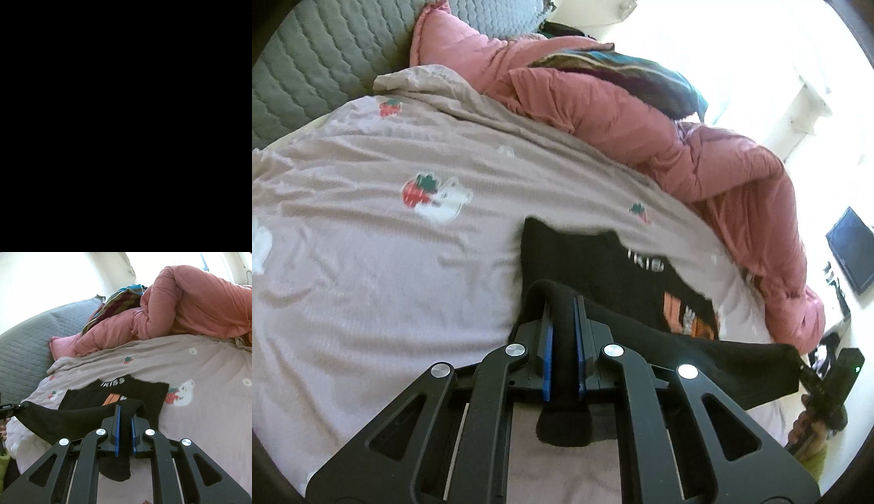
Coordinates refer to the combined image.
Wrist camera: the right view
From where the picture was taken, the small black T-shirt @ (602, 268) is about 33 cm away.
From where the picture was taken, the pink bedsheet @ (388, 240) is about 20 cm away.
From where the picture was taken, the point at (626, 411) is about 5 cm away.
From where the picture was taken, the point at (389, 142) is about 26 cm away.
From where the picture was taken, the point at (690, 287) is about 43 cm away.
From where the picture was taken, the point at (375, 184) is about 23 cm away.
